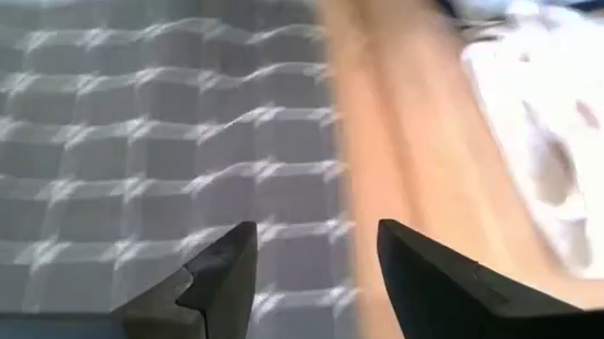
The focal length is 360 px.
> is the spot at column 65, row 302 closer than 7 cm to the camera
Nope
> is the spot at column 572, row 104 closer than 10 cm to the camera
Nope
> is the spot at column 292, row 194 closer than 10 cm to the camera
Nope
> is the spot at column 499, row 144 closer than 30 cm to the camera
Yep
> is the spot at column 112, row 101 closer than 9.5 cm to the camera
Nope
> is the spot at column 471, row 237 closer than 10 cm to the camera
Nope
